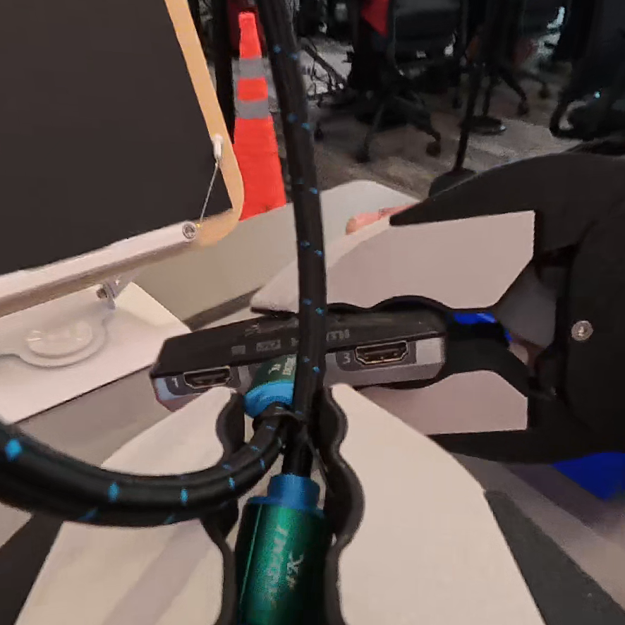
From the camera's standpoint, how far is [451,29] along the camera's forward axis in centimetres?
305.3

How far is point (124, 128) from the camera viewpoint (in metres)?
0.476

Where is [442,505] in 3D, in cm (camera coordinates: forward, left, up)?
(8.7, -2.1, -3.2)

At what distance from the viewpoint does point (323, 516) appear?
0.354ft

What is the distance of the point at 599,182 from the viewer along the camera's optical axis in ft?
0.548

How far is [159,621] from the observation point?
64 mm

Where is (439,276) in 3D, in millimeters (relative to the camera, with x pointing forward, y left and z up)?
(180, -38, 7)

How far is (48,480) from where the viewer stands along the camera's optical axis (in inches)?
2.22

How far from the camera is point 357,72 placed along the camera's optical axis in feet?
11.561

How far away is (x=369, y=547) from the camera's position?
0.077m

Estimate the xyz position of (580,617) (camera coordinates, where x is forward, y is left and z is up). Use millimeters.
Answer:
(67, -34, -39)

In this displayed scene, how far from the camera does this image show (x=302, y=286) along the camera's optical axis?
137mm
